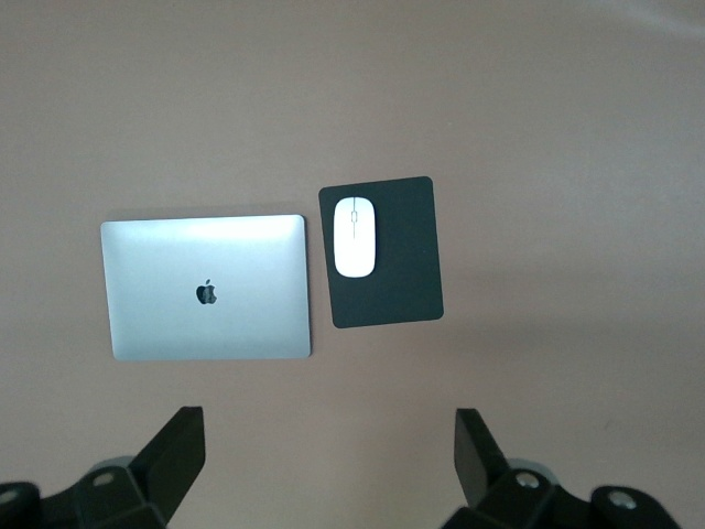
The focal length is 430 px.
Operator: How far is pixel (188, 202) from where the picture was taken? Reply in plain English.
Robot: I'd say 62.6 centimeters.
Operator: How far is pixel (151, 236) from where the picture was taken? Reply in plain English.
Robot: 62.7 centimeters from the camera.
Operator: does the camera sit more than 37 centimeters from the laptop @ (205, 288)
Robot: Yes
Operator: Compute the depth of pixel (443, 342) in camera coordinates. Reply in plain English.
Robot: Roughly 63.6 centimeters from the viewpoint.
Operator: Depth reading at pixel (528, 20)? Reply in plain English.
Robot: Estimated at 58.3 centimeters.
